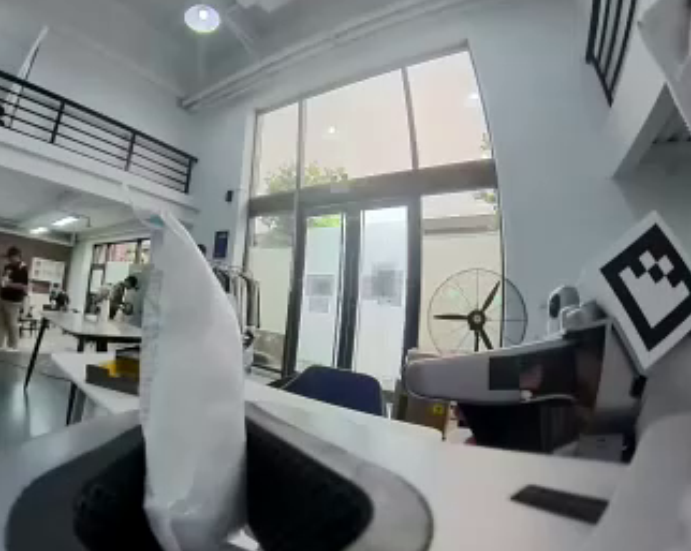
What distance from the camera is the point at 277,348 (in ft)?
14.666

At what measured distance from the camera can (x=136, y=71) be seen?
402.4cm

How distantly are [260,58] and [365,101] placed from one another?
1.884 metres

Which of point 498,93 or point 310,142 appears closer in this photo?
point 498,93

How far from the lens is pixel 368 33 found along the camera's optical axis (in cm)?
396.1

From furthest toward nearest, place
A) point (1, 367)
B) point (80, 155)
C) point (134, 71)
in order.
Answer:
point (134, 71) > point (80, 155) > point (1, 367)

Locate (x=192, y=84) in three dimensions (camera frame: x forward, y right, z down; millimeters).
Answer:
(5104, -2678, -3722)

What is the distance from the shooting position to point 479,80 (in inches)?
143.46

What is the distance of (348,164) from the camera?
172.95 inches

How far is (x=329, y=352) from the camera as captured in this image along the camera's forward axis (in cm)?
419.4

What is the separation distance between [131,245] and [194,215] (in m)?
2.241

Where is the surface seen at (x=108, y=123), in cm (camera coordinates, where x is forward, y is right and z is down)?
(365.6, -341.1, -236.4)

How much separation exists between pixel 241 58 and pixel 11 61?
475.1 centimetres

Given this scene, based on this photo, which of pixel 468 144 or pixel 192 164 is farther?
pixel 192 164

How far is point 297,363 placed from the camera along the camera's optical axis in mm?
4345

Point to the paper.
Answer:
[187, 401]

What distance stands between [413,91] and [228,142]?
3.025 metres

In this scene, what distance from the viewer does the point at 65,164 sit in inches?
112.90
